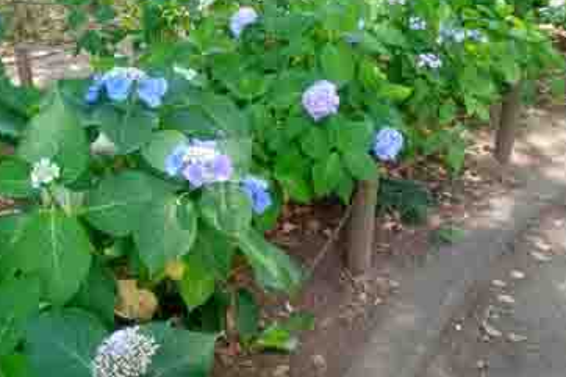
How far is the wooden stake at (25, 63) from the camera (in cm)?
295.7
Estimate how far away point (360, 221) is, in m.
2.574
